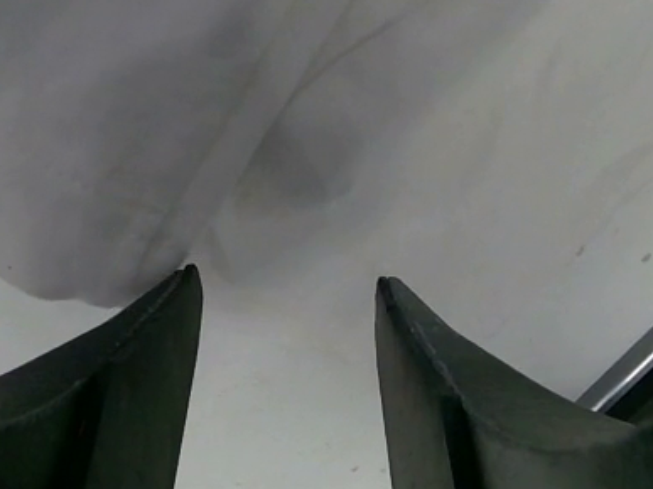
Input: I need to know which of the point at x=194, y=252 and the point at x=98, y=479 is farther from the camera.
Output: The point at x=194, y=252 sits farther back.
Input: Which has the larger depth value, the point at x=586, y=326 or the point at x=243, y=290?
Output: Looks like the point at x=586, y=326.
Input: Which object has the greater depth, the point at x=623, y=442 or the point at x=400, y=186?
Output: The point at x=400, y=186.
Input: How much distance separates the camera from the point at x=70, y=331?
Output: I'd estimate 16.5 cm.
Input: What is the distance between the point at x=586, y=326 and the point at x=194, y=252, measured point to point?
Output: That's roughly 17.4 cm.
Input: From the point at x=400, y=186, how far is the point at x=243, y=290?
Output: Best guess: 5.2 cm.
